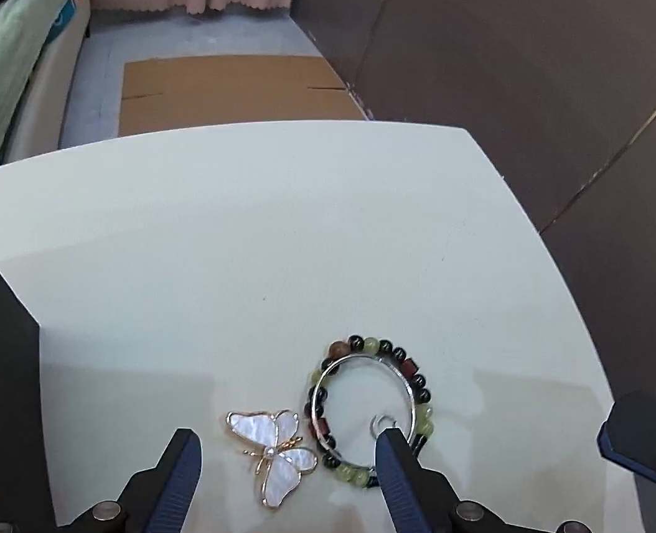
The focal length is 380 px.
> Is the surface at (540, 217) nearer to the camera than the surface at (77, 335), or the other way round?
The surface at (77, 335)
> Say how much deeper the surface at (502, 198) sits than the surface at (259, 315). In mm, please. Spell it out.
One hundred three millimetres
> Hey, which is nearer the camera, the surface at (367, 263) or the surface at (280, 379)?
The surface at (280, 379)
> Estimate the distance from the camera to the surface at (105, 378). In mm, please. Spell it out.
One hundred thirty-four millimetres
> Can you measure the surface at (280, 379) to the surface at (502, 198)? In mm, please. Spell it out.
Two hundred twenty millimetres
